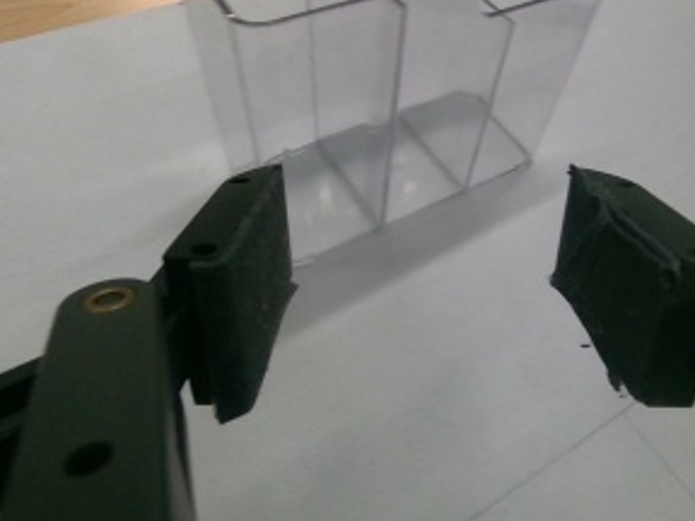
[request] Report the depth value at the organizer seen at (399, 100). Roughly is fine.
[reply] 0.16 metres
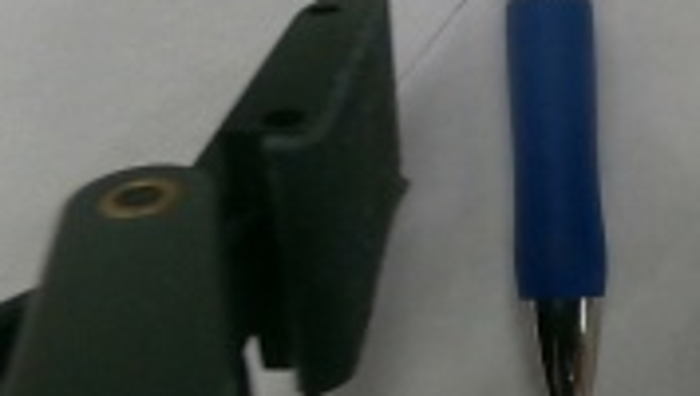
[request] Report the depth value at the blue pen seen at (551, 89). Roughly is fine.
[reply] 0.11 metres
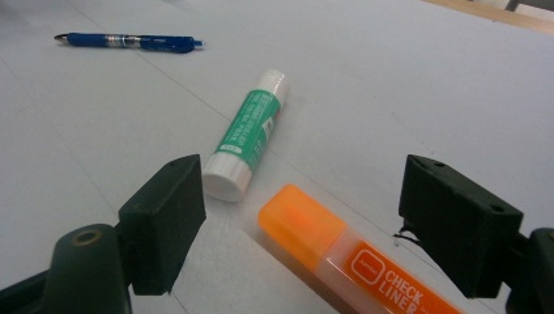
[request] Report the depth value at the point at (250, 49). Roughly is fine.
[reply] 0.27 metres
